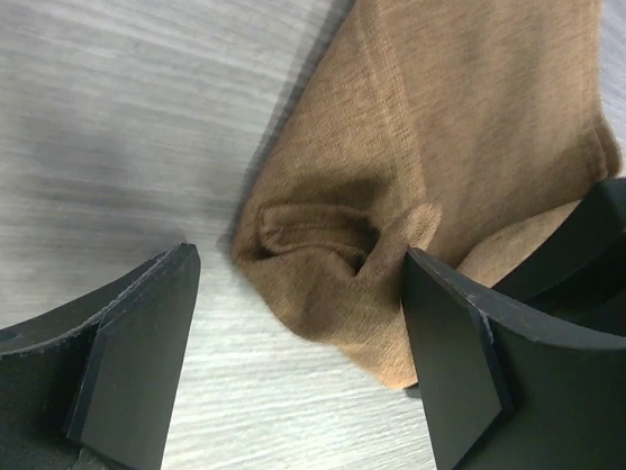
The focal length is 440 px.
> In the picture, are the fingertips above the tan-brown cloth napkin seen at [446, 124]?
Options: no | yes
no
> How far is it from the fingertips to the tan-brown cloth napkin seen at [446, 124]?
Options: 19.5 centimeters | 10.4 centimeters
10.4 centimeters
